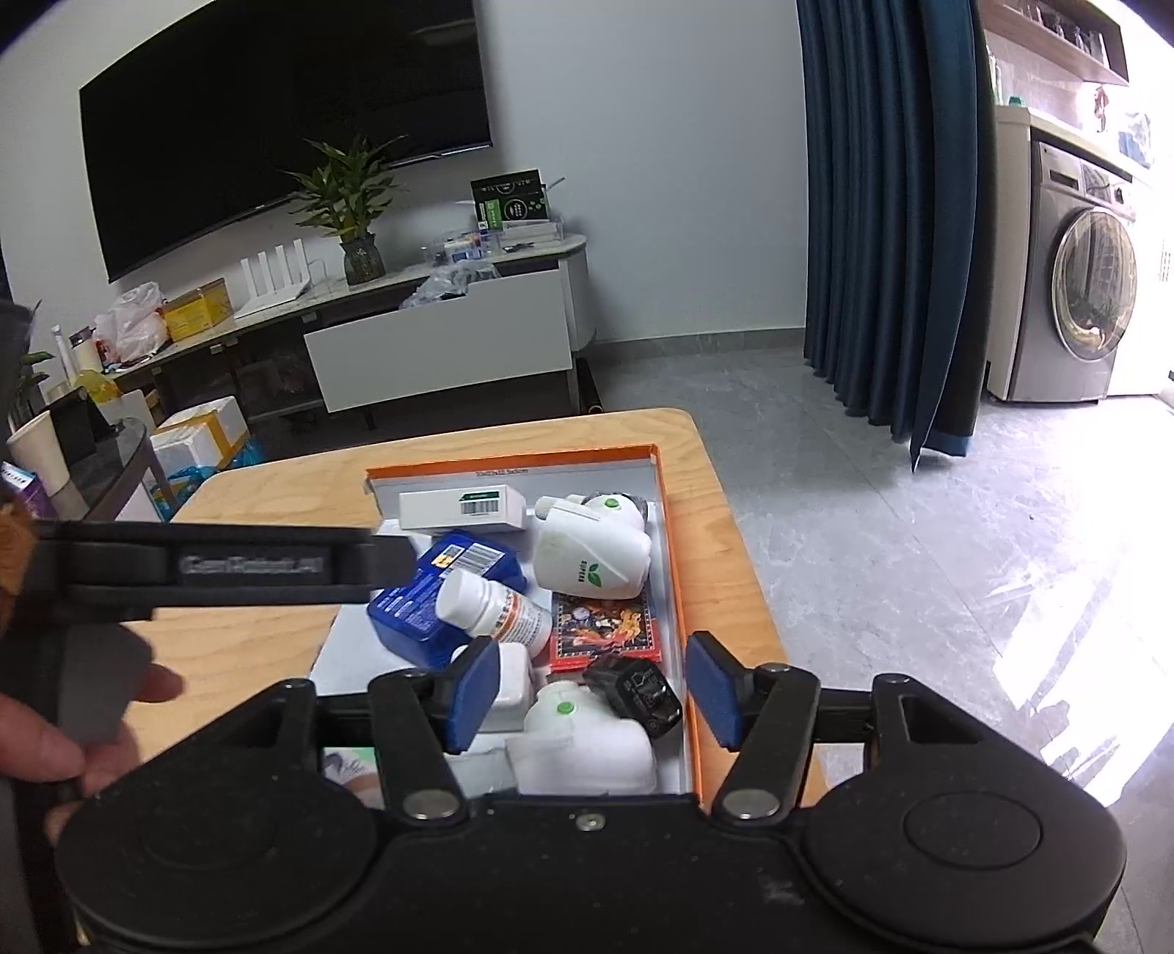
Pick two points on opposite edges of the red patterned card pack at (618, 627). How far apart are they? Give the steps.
True span ≈ 5.7 cm
Endpoints: (550, 636), (656, 623)
Span in pixels = √((656 − 550)² + (636 − 623)²) = 107 px
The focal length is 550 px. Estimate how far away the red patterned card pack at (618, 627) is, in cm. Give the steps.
Depth = focal length × true span ÷ span in pixels = 550 × 5.7 ÷ 107 = 29.3 cm
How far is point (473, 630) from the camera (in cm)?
27.1
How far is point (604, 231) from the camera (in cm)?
142.5
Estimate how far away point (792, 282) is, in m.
1.523
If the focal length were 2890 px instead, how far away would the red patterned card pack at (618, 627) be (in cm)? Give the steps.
Depth = focal length × true span ÷ span in pixels = 2890 × 5.7 ÷ 107 = 154.0 cm
